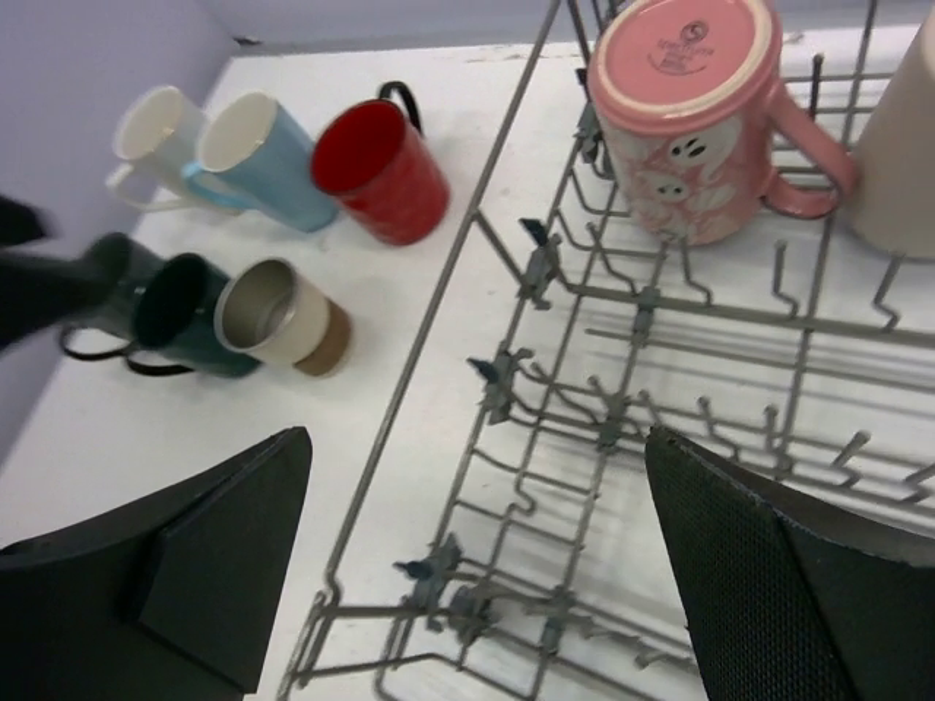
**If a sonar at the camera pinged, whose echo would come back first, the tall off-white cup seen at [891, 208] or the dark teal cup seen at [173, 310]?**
The tall off-white cup.

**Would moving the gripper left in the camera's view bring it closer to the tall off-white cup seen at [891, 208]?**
No.

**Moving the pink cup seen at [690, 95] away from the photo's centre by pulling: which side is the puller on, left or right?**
Right.

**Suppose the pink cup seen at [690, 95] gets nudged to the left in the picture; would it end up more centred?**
Yes.

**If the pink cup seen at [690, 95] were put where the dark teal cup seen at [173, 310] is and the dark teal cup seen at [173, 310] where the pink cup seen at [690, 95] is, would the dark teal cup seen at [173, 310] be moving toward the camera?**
Yes.

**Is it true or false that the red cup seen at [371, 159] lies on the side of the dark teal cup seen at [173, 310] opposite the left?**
True.

